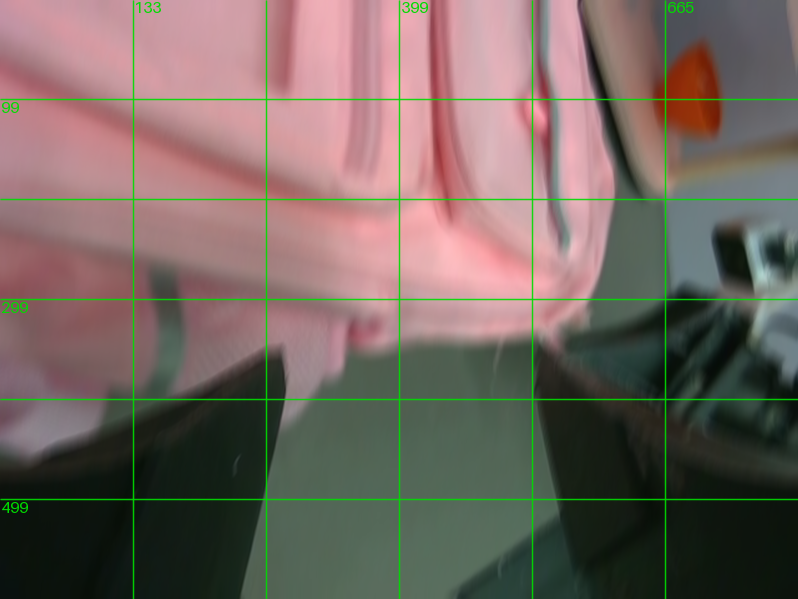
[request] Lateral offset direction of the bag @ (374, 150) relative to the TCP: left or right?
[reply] left
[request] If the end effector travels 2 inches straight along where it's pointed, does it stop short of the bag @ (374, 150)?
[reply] yep
